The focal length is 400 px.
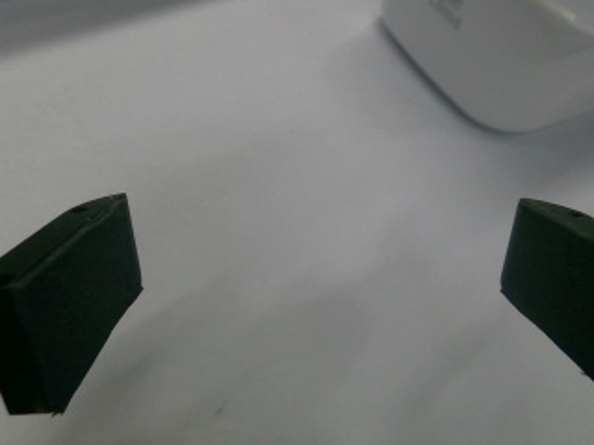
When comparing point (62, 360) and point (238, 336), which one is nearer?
point (62, 360)

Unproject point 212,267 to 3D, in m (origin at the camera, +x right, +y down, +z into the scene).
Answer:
(-0.027, 0.014, 0.128)

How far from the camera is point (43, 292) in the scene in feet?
0.206

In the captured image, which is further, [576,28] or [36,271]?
[576,28]

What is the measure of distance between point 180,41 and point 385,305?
146 mm

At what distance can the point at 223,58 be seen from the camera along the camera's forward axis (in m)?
0.181

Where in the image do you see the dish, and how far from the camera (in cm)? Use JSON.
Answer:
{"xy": [529, 56], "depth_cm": 14.0}

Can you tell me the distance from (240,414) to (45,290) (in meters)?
0.064

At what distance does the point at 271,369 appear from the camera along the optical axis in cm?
11.4

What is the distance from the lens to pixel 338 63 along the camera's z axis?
0.621 ft

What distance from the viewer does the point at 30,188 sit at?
13.4 cm

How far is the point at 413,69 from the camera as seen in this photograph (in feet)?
0.640

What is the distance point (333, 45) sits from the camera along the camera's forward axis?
19.7 cm

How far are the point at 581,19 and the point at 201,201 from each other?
13.3 centimetres

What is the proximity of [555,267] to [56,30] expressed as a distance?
0.679ft

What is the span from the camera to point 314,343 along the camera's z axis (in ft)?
0.391

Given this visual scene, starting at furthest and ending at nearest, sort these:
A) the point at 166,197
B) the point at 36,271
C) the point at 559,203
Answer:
the point at 559,203 → the point at 166,197 → the point at 36,271

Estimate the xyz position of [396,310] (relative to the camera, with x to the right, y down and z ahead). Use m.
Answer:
(0.032, 0.028, 0.128)
